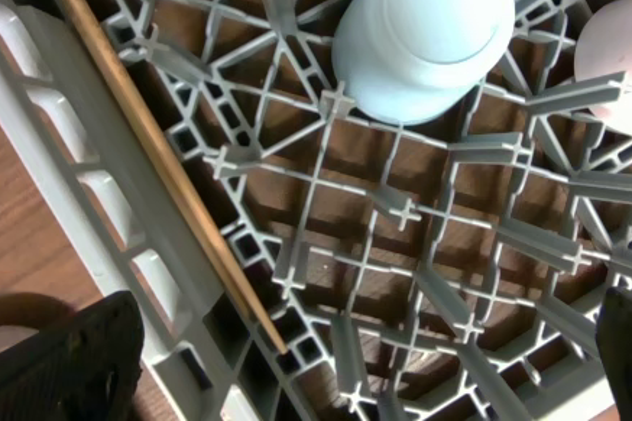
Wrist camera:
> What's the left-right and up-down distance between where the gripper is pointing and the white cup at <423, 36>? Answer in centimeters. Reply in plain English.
The planar move that aligns the end effector with the white cup at <423, 36> is 2.3 cm right and 4.1 cm up.
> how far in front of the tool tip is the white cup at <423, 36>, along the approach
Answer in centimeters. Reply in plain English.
Along where the gripper points, the separation between its tips and the white cup at <423, 36> is 10.1 cm.
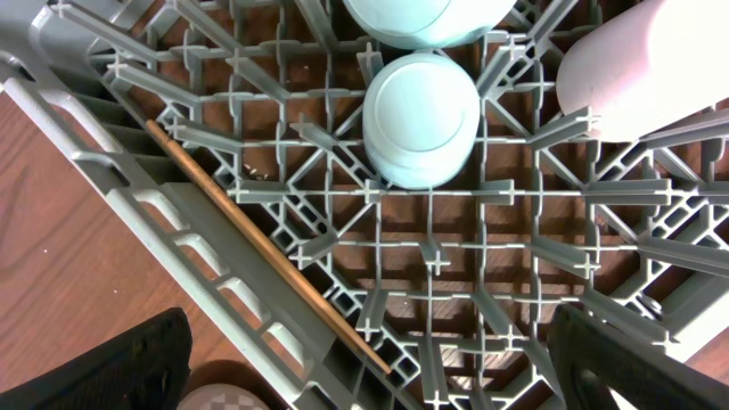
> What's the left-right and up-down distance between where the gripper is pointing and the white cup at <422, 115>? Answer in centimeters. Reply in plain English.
The planar move that aligns the end effector with the white cup at <422, 115> is 2.9 cm right and 3.6 cm up.
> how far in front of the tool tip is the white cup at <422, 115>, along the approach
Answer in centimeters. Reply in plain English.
Along where the gripper points, the separation between its tips and the white cup at <422, 115> is 10.8 cm.
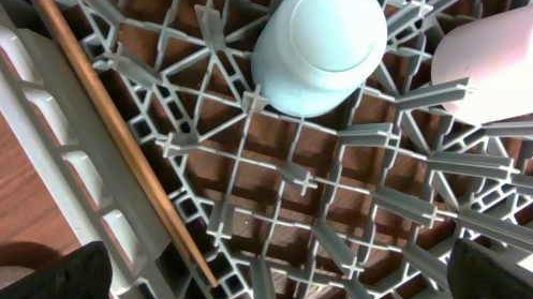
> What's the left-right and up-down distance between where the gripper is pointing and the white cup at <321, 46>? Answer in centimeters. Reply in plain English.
The planar move that aligns the end effector with the white cup at <321, 46> is 2.4 cm right and 4.4 cm up.
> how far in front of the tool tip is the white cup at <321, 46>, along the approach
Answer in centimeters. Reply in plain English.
Along where the gripper points, the separation between its tips and the white cup at <321, 46> is 10.2 cm.
